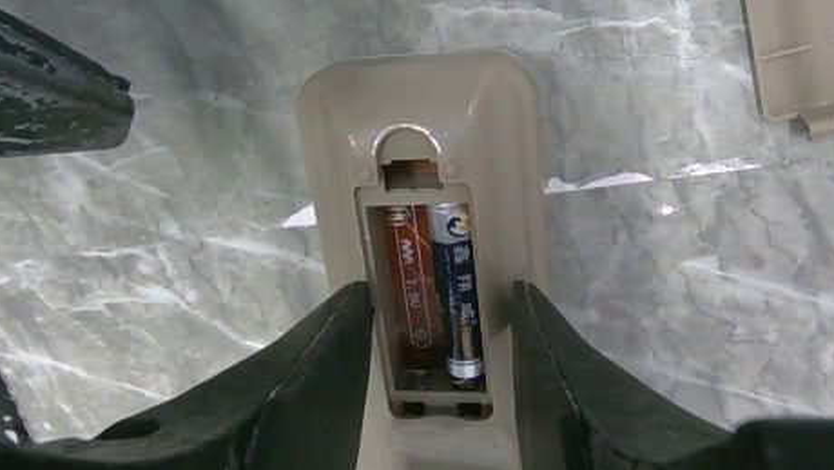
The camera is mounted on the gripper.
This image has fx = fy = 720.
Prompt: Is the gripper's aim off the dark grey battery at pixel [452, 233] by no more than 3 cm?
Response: Yes.

